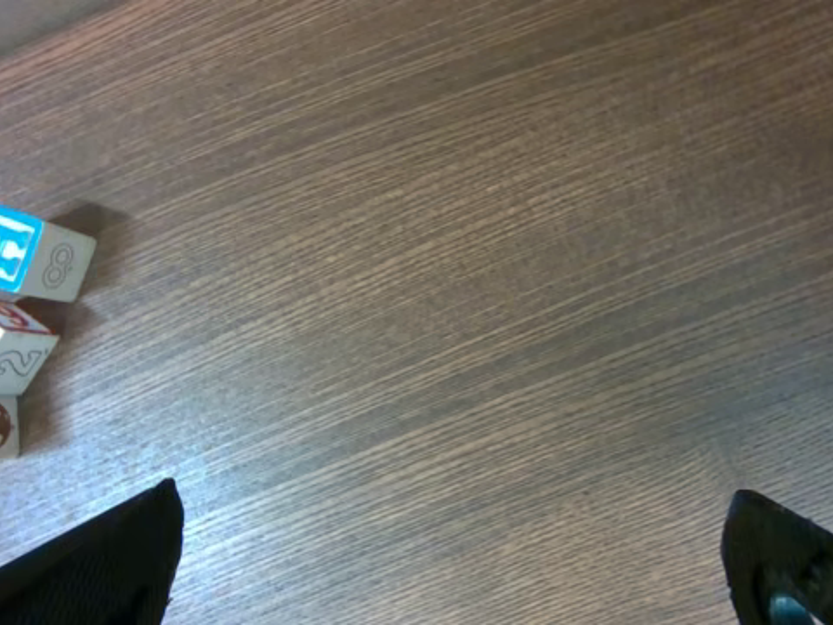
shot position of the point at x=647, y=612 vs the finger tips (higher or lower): lower
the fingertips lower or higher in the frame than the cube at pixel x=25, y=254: lower
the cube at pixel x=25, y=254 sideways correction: left: 16.6 cm
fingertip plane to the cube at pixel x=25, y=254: 13.2 cm
